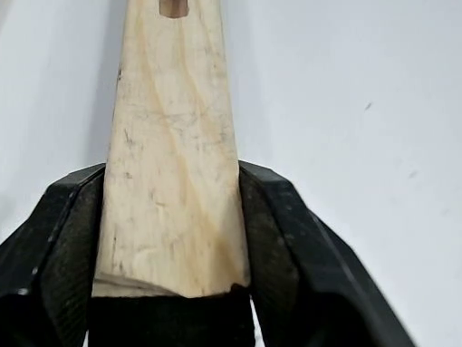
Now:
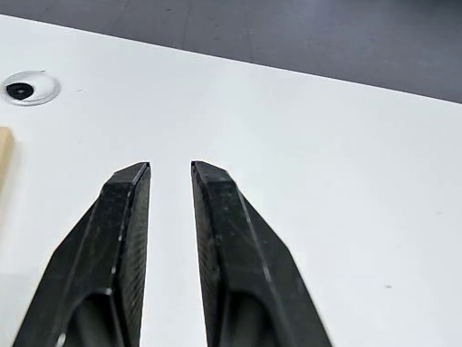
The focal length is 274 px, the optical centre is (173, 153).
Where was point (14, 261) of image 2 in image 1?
[7, 62]
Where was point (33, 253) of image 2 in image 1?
[32, 54]
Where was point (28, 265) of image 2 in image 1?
[27, 66]
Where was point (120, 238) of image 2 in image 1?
on the gripper
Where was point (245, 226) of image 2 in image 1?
on the gripper
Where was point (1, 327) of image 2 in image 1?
out of view
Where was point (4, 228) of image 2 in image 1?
out of view
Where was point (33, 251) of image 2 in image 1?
[32, 52]
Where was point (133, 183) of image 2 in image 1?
on the gripper
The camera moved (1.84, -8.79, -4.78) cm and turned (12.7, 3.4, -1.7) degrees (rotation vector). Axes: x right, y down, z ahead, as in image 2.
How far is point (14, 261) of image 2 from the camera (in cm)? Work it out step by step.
Same point in image 1: (7, 62)
Lens distortion: small
Without the rotation = (7, 62) rotated by (-12.7, -3.4, 1.7) degrees = (-5, 119)
Parallax in y = 119 - 261 = -142 px
Pixels from centre = 119 - 153 = -34 px
Depth = (focal length * move down - pixels from centre * move ahead) / parallax = (274 * (-8.79) - (-34) * (-4.78)) / (-142) = (-2408.46 - 162.52) / (-142) = -2570.98 / (-142) = 18.1 cm
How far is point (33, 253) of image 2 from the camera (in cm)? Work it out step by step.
Same point in image 1: (32, 54)
Lens distortion: small
Without the rotation = (32, 54) rotated by (-12.7, -3.4, 1.7) degrees = (21, 112)
Parallax in y = 112 - 253 = -141 px
Pixels from centre = 112 - 153 = -41 px
Depth = (focal length * move down - pixels from centre * move ahead) / parallax = (274 * (-8.79) - (-41) * (-4.78)) / (-141) = (-2408.46 - 195.98) / (-141) = -2604.44 / (-141) = 18.5 cm
